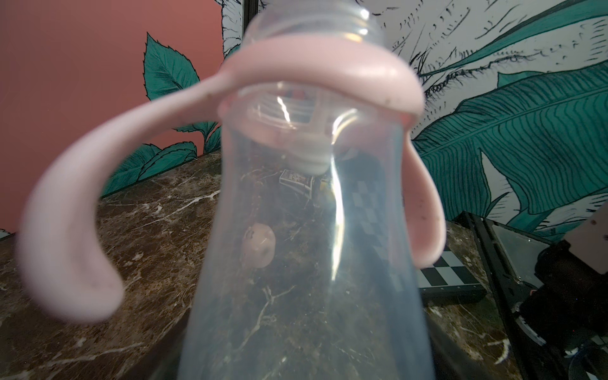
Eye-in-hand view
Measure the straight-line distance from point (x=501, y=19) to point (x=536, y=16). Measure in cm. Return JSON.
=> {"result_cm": 5.3}
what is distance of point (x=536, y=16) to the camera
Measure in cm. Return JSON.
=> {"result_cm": 41.0}
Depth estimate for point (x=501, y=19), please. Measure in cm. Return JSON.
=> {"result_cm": 43.0}
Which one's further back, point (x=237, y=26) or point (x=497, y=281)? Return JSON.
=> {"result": "point (x=237, y=26)"}
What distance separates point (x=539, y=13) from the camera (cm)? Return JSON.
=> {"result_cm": 40.8}
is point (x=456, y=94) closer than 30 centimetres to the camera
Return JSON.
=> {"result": false}
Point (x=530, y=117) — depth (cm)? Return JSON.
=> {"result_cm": 46.7}
